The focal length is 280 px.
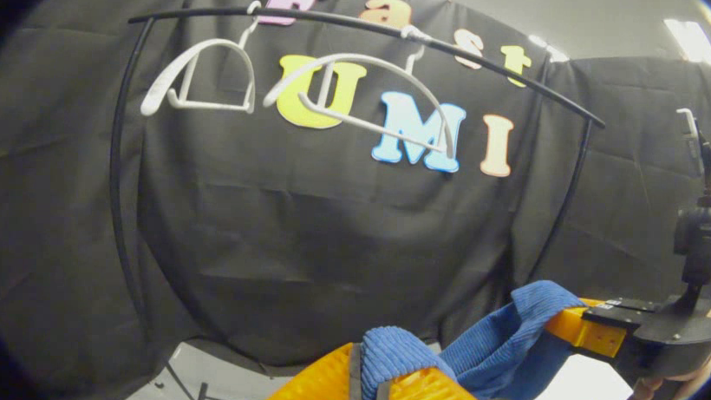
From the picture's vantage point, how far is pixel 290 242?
0.962 metres

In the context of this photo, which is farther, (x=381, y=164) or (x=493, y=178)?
(x=493, y=178)

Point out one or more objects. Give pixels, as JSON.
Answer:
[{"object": "blue garment", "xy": [499, 339]}]

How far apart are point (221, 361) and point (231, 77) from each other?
4.115 feet

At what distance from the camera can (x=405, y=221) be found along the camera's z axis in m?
1.065

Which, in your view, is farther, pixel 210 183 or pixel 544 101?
pixel 544 101

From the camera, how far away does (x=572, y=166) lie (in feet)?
3.179

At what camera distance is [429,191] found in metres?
1.079

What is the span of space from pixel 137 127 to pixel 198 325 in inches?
35.75

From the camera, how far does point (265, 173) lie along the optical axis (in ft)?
3.024

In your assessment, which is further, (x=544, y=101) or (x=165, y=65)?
(x=544, y=101)

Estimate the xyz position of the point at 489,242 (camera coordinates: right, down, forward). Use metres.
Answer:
(0.666, 0.241, 1.251)

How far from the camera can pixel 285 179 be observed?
0.942m

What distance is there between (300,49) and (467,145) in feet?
2.710

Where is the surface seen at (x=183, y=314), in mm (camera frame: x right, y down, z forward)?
(-733, 542, 910)

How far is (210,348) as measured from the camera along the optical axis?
90.0 centimetres

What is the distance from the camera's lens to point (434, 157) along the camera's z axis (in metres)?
1.062

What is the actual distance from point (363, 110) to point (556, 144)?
95.7 centimetres
